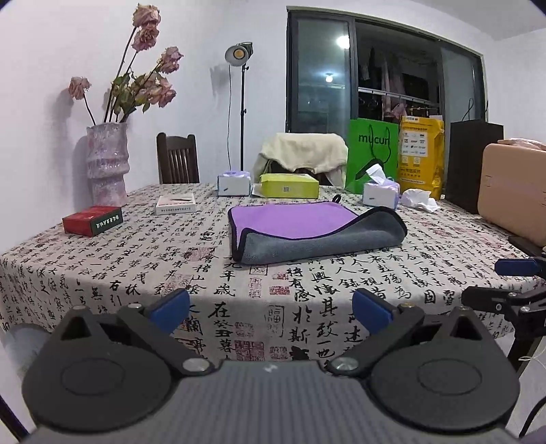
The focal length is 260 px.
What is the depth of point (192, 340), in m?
0.278
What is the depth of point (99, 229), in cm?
42.6
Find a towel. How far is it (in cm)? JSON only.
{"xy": [317, 153], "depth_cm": 165.6}
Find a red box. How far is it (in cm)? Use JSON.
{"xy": [94, 221], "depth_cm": 41.2}
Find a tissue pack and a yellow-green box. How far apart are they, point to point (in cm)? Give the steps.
Tissue pack: pixel (232, 182), depth: about 74.9 cm
Yellow-green box: pixel (275, 185), depth: about 74.3 cm
Offset in the image plane: about 13.1 cm
Depth offset = 74.9 - 74.3 = 0.6 cm
Total distance = sqrt(offset in the image plane^2 + depth offset^2) = sqrt(13.1^2 + 0.6^2) = 13.1 cm
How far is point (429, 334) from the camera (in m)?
0.078
